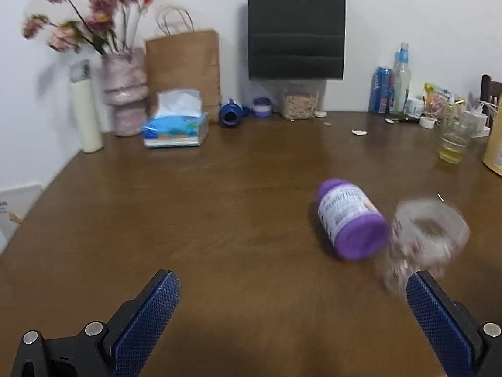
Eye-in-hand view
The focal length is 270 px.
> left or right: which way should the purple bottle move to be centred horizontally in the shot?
left
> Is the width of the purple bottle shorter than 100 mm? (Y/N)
Y.
